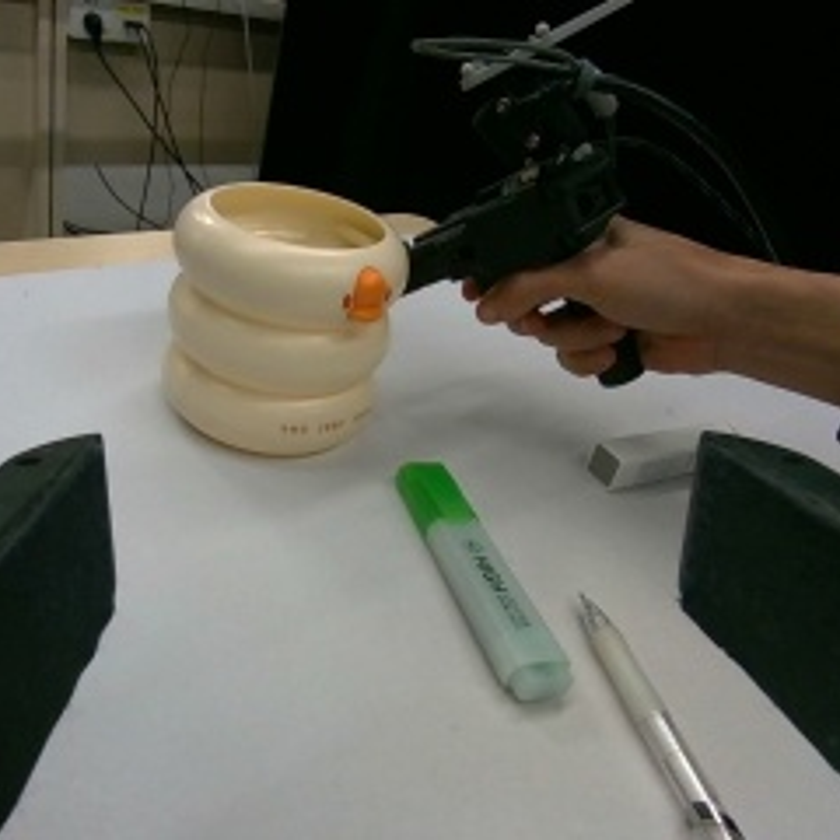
Jaw opening for the pot? Tell me briefly.
Answer:
I'd put it at 96 mm.
What's the camera depth reading for the small orange knob? Tell me briefly.
Answer:
It's about 303 mm away.
distance camera the pot
Tell me briefly.
Answer:
302 mm from the camera.
